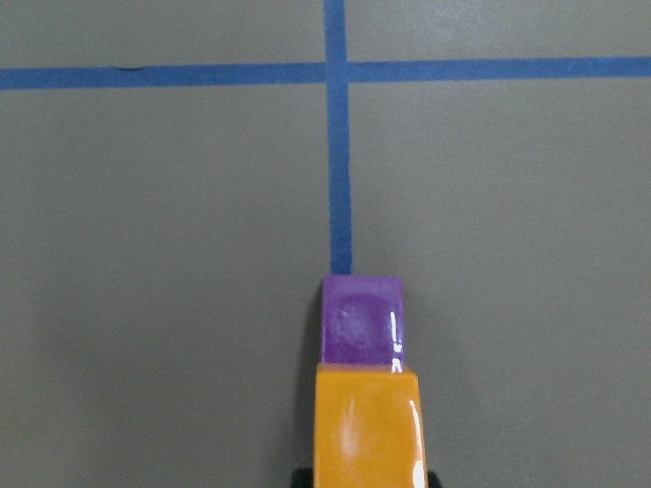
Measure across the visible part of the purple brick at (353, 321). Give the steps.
True span ≈ 3.1 cm
Edges: (322, 321), (403, 323)
Apparent span = sqrt((403 - 322)^2 + (323 - 321)^2) = 81 px
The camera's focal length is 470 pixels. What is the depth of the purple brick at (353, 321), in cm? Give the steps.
Distance from the camera = focal length * true span / apparent span = 470 * 3.1 / 81 = 18.0 cm
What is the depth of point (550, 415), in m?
0.204
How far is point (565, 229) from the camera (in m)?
0.213
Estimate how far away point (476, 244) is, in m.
0.212
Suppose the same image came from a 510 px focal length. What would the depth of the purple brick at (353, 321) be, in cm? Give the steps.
Distance from the camera = focal length * true span / apparent span = 510 * 3.1 / 81 = 19.5 cm
